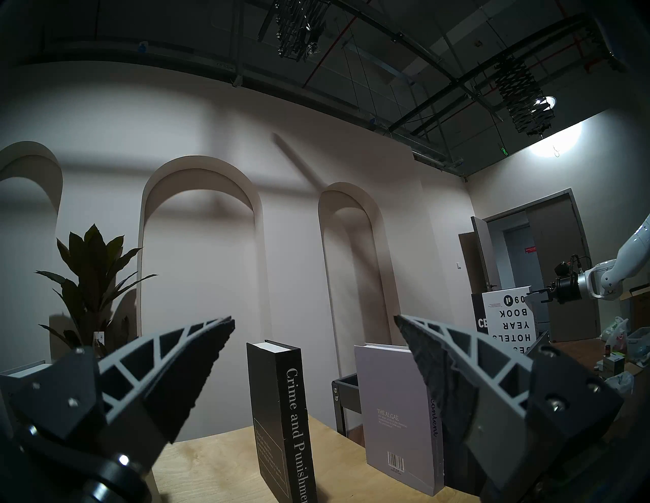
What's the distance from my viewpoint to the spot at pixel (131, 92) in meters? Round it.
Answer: About 1.5 m.
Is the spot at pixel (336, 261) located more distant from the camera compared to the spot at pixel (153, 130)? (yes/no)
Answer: Yes.
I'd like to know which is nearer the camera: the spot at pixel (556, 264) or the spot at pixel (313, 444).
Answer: The spot at pixel (313, 444).
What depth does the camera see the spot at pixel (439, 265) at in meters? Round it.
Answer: About 2.8 m.
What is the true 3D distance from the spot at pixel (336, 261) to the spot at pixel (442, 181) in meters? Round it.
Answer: About 2.7 m.
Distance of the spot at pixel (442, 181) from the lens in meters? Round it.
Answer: About 3.9 m.
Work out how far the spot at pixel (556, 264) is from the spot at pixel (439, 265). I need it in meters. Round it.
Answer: About 2.1 m.
